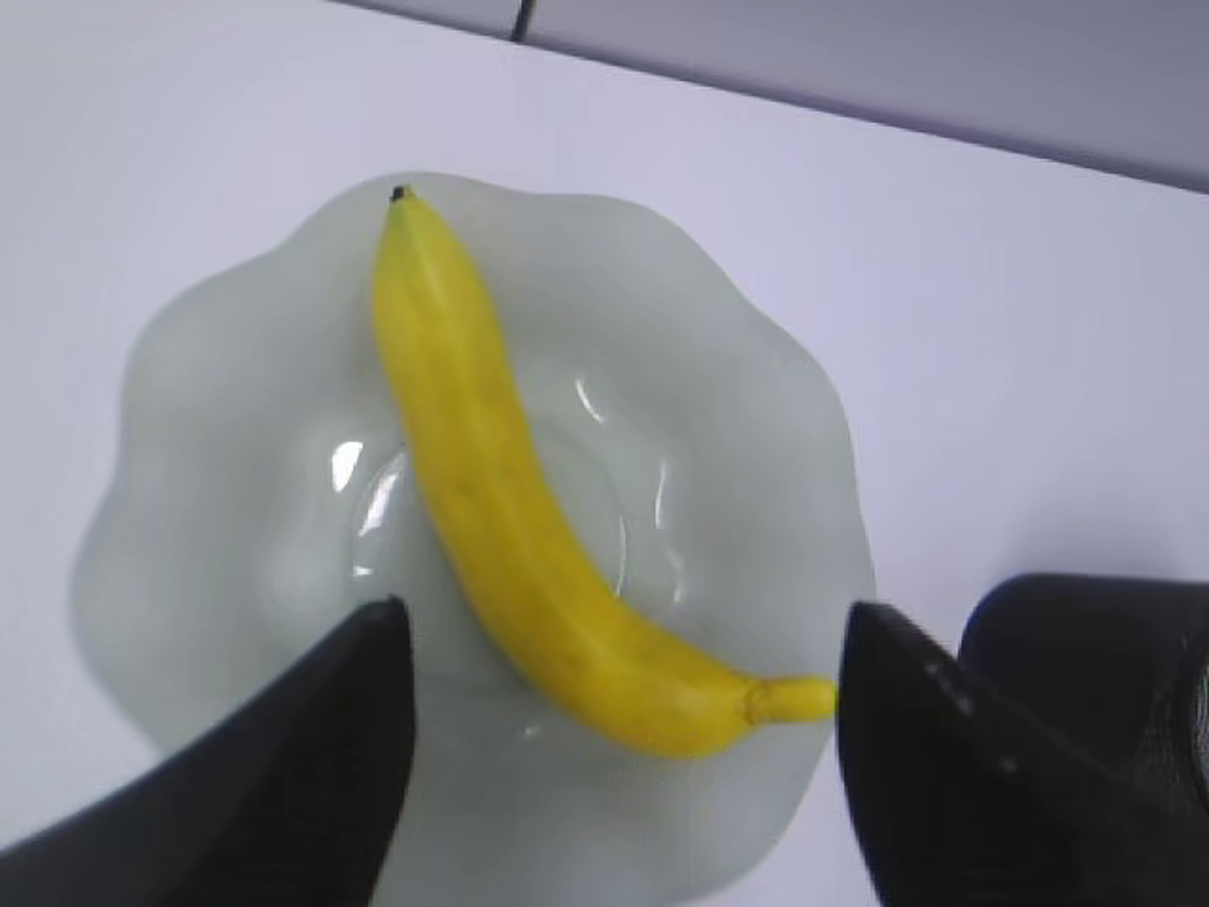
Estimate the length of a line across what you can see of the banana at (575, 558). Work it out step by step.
True size ≈ 16.2 cm
Opposite edges: (372, 315), (731, 744)
Apparent size = √((731 - 372)² + (744 - 315)²) = 559 px
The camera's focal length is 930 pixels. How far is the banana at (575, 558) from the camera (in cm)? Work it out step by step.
Depth = focal length · true size / apparent size = 930 · 16.2 / 559 = 27.0 cm
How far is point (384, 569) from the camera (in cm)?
30.5
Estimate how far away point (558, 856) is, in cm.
27.5
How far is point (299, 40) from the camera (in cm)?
31.6
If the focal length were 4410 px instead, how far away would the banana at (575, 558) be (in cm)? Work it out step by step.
Depth = focal length · true size / apparent size = 4410 · 16.2 / 559 = 127.8 cm
